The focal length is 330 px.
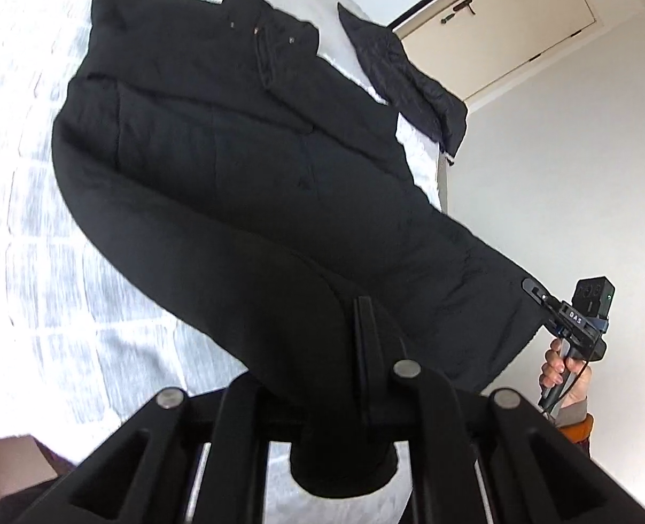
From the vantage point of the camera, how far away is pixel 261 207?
0.34 metres

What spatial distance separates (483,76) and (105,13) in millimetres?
2716

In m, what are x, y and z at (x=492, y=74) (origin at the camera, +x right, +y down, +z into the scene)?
(1.370, -1.487, 2.088)

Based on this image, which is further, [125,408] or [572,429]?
[572,429]

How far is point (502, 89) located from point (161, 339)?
2876 mm

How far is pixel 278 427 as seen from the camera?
0.07 metres

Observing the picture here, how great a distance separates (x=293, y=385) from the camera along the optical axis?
83 mm

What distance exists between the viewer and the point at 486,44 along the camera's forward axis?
1902 millimetres

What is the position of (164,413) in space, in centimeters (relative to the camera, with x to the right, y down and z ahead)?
(-3.8, 3.7, 6.7)

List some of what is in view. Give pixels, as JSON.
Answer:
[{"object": "black coat", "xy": [220, 145]}]

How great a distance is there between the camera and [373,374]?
8.4cm

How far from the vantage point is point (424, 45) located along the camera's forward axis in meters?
2.04

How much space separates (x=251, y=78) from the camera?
0.37m

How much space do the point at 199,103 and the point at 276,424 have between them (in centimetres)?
33.0

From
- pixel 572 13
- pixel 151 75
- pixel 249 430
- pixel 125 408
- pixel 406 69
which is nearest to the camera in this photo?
pixel 249 430

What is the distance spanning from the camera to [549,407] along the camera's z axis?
1.201 feet

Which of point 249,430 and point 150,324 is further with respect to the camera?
point 150,324

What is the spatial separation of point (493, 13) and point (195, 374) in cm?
273.4
